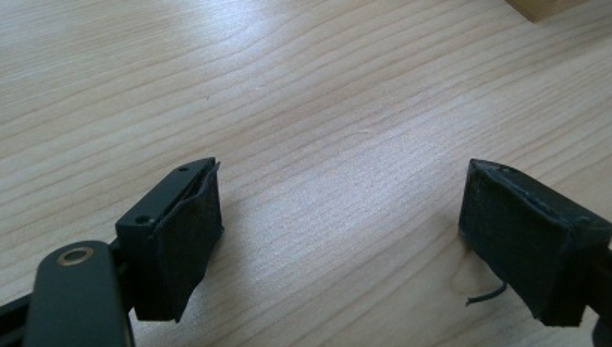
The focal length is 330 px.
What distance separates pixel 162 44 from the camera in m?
0.143

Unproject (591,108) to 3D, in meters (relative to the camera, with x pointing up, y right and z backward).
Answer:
(0.025, 0.111, -0.124)

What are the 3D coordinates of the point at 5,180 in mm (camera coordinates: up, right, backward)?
(-2, -106, -115)

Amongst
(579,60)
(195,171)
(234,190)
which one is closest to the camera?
(195,171)

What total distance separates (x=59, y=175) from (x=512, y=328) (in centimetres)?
15.5

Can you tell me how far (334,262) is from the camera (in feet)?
0.330

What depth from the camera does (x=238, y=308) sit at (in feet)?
0.311

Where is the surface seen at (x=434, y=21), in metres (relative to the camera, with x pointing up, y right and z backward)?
(0.069, 0.059, -0.147)

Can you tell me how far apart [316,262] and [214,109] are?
0.070m

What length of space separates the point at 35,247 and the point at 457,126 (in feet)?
0.494

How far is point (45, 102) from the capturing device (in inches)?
5.11

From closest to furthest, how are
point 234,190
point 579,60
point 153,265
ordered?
point 153,265 → point 234,190 → point 579,60

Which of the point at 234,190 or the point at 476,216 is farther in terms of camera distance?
the point at 234,190

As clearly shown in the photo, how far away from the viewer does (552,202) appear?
65 mm

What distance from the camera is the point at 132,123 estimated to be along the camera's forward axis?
12.5 cm

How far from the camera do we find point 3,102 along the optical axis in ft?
0.427

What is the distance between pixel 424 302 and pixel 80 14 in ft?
0.622

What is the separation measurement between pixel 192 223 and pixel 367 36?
0.113 m

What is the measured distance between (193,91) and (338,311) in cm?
9.8

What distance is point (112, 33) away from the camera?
14.6cm

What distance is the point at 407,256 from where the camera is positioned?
0.331 feet

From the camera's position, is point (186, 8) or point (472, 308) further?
point (186, 8)

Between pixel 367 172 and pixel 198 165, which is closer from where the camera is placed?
pixel 198 165
